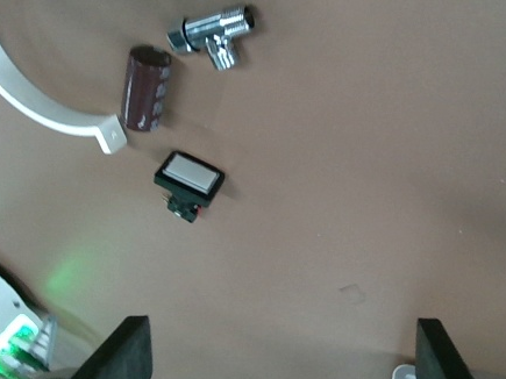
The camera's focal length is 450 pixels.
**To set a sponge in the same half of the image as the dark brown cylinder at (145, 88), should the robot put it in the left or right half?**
left

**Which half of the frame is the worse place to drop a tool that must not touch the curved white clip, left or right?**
left

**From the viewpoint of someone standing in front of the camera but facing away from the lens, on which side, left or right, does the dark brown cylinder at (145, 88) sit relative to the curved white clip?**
right

